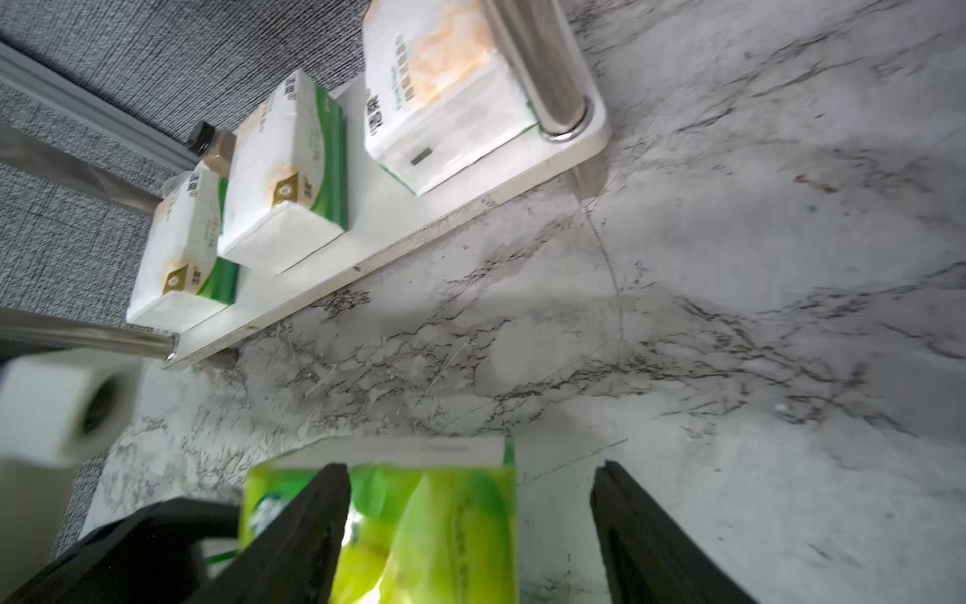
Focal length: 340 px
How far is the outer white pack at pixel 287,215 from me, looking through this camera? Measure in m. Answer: About 0.241 metres
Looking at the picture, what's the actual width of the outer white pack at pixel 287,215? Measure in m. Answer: About 0.093 metres
